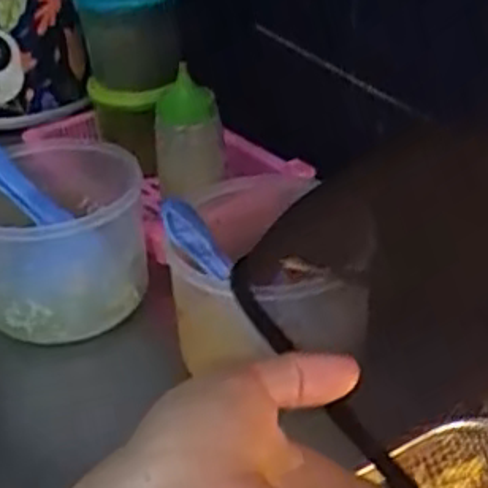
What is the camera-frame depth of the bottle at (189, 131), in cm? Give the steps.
Opposite edges: (181, 62), (190, 199)
Physical size parallel to the image plane: about 13.7 cm
Apparent size = sqrt((190 - 181)^2 + (199 - 62)^2) = 137 px
Focal length: about 890 px
Distance from the camera = focal length * physical size / apparent size = 890 * 13.7 / 137 = 89.0 cm
